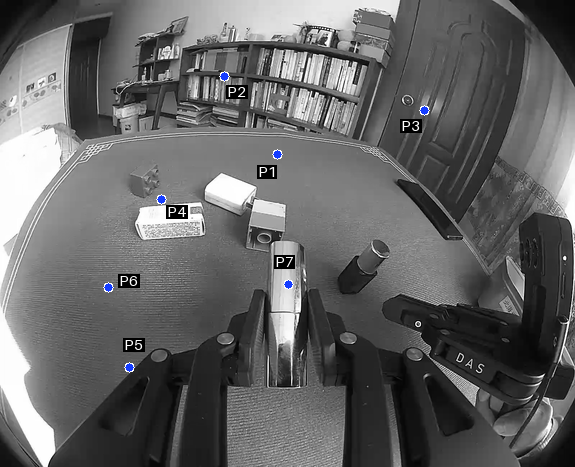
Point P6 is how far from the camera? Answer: 142 mm
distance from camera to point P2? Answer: 1316 mm
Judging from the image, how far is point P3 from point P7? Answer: 1408 mm
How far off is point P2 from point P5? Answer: 1848 mm
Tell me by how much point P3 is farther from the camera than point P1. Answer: 566 mm
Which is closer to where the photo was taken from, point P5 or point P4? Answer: point P5
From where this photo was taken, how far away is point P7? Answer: 111 mm
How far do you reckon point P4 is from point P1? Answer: 220 mm
